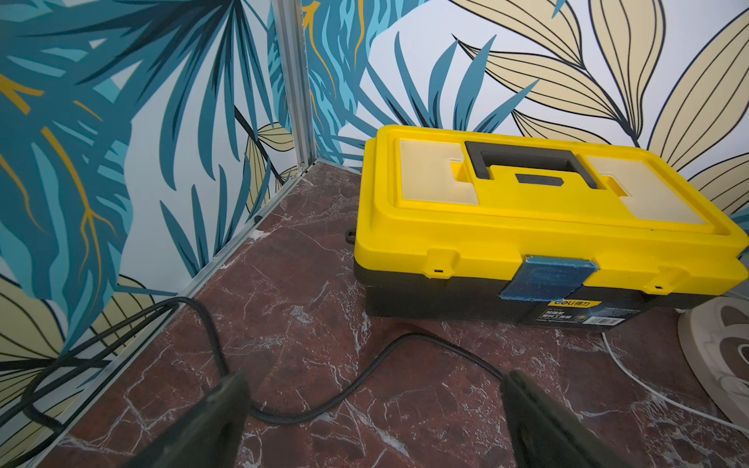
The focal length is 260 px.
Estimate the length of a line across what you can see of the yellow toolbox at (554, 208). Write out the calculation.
Physical size ≈ 20.4 cm
Edges: (546, 325), (560, 141)
Size in pixels = √((560 - 546)² + (325 - 141)²) = 185 px
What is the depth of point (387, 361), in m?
0.304
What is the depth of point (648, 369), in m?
0.308
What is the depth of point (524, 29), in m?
0.324
